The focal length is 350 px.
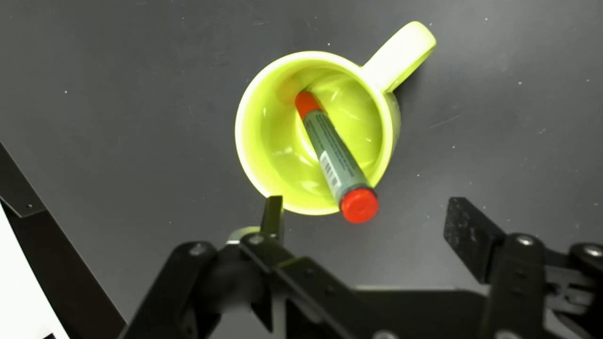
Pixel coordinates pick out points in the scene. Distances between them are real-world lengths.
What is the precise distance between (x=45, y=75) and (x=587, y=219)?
499 millimetres

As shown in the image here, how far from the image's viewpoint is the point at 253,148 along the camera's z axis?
20.9cm

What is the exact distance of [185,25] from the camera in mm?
299

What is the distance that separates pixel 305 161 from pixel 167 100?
15.7 centimetres

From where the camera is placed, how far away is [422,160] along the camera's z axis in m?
0.259

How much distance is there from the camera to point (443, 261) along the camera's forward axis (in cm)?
27.1

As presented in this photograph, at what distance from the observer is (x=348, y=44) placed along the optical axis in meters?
0.259

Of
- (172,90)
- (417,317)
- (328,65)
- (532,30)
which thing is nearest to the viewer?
(417,317)

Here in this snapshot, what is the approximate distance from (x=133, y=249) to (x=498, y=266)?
14.79 inches

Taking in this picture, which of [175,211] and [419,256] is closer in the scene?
[419,256]

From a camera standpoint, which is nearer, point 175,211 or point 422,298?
point 422,298

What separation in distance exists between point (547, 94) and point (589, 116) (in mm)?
28

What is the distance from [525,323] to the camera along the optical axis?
0.073 m

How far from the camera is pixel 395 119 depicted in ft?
0.669

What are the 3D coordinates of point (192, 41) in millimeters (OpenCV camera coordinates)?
(-96, -113, 301)

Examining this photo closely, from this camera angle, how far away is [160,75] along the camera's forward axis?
0.319 meters

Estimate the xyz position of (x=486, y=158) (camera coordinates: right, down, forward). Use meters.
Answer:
(0.130, -0.009, 0.245)

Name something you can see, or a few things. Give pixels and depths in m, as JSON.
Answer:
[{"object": "marker", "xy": [337, 153], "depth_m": 0.176}]
